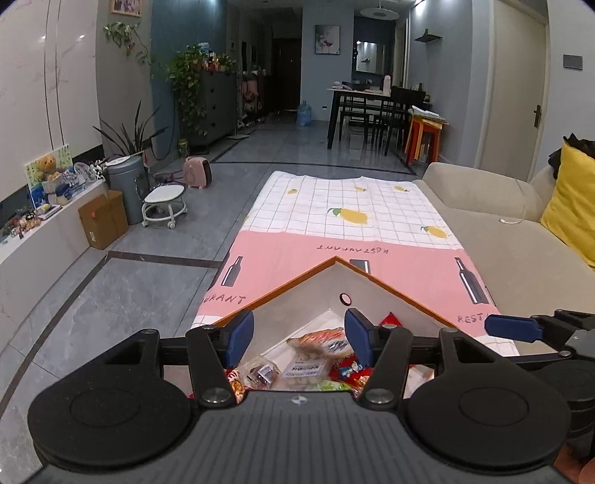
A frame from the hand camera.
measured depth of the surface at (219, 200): 1.83 m
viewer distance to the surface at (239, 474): 0.04 m
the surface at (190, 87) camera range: 2.32 m
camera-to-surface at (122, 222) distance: 1.40 m
